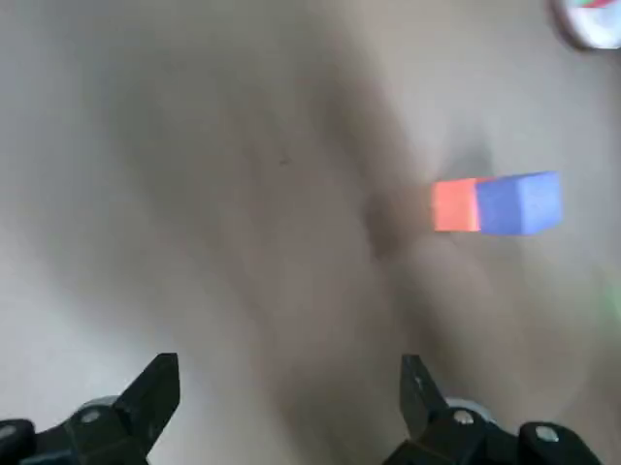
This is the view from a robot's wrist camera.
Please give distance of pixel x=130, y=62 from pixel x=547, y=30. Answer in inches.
About 22.9 in.
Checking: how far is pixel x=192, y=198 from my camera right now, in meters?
About 0.367 m.
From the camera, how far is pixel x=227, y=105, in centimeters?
About 37.4 cm.
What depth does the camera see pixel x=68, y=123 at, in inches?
About 12.6 in.
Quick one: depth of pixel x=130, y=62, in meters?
About 0.337 m.
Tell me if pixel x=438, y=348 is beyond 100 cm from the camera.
Nope.
